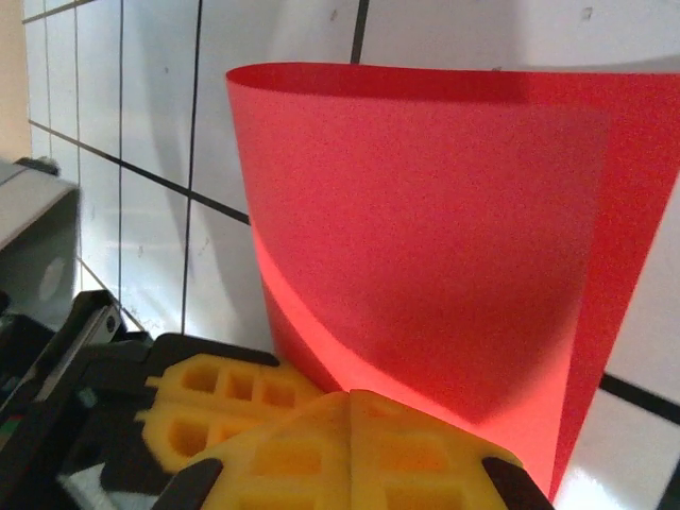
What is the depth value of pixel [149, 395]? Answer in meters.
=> 0.114 meters
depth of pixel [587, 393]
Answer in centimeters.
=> 8.5 centimeters
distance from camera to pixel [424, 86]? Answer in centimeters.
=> 10.5 centimeters
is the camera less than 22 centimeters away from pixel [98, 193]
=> no
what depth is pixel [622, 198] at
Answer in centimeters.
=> 7.4 centimeters
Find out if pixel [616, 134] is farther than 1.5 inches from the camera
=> yes
